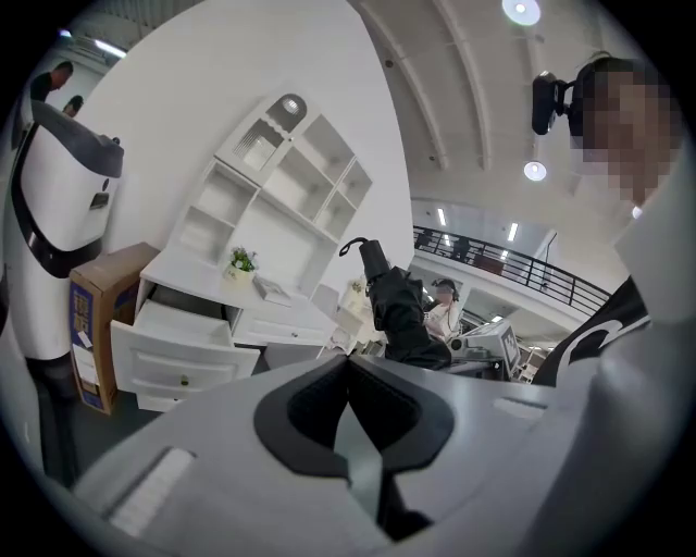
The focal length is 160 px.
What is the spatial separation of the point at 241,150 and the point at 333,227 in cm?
90.7

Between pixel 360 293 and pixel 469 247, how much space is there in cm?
486.4

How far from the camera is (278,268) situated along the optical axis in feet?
4.239

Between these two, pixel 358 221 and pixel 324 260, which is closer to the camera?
pixel 324 260

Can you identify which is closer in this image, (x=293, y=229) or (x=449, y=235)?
(x=293, y=229)

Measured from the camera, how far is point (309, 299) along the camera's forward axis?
132.2cm

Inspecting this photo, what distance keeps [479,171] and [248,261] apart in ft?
22.897

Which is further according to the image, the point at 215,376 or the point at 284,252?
the point at 284,252

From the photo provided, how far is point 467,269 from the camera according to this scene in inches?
168.35

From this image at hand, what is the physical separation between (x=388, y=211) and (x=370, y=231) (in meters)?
0.444

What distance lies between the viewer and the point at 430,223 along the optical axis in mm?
5855

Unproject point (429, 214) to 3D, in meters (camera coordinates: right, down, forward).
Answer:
(3.094, -2.414, 5.805)

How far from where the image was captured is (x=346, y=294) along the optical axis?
1.968 m

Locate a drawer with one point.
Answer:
(175, 339)

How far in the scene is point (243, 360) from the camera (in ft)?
1.309

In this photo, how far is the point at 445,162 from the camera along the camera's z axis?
15.111 feet

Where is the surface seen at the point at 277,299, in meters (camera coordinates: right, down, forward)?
(-0.387, 0.125, 0.839)

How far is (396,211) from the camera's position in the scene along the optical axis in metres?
2.203
